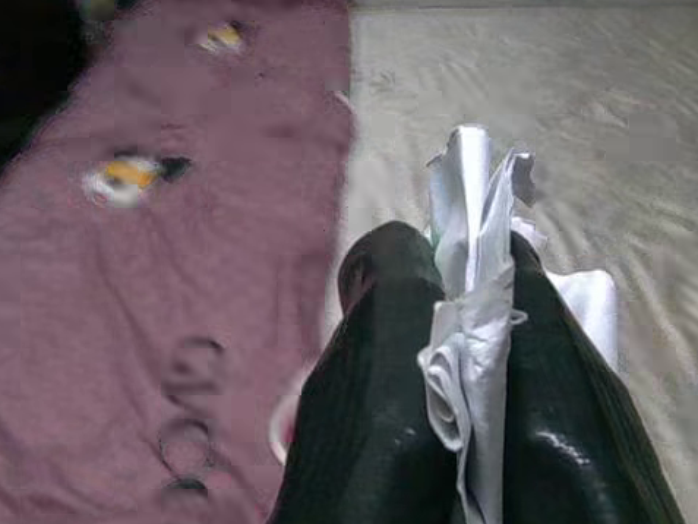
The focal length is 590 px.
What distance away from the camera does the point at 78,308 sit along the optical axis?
1.860ft

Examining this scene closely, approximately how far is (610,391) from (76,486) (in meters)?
0.44

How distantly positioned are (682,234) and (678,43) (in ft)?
2.14

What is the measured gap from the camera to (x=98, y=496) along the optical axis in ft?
1.37

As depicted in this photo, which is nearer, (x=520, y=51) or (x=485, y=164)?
(x=485, y=164)

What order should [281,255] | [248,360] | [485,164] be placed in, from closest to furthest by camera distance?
1. [485,164]
2. [248,360]
3. [281,255]

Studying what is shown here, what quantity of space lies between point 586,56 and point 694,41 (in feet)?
0.83

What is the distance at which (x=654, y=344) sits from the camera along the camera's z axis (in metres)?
0.53

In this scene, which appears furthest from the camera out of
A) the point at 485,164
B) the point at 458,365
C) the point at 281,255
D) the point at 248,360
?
the point at 281,255

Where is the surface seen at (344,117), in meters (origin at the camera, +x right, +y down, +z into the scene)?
(-0.006, -0.207, 0.851)

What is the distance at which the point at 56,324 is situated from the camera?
0.55 meters

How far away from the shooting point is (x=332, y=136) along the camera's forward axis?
804 millimetres

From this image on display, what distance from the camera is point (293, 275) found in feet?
1.90

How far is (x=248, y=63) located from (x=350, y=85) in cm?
17.2

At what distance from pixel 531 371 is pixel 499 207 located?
0.03 m

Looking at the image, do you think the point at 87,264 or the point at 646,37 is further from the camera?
the point at 646,37

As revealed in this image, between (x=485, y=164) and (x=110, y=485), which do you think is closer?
(x=485, y=164)

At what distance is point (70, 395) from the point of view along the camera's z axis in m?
0.49

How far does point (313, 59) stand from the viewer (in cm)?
99.1

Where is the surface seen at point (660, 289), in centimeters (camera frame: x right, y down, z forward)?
(31.5, 2.8, 58.4)

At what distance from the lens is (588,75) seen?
38.58 inches

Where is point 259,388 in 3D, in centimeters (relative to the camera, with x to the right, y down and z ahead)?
(-6.9, 9.8, 47.9)

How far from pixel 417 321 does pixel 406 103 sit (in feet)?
2.93
